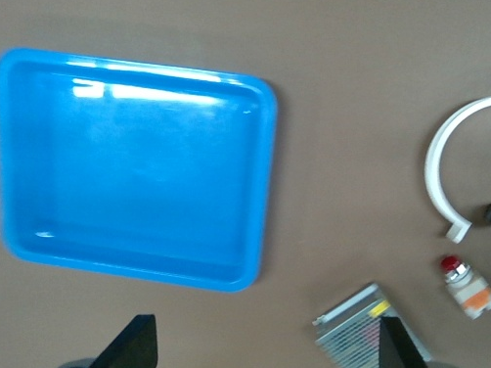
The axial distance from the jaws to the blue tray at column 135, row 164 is 323 mm.
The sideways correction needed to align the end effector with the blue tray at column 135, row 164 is 189 mm left.
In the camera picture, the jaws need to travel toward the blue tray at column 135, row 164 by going up.
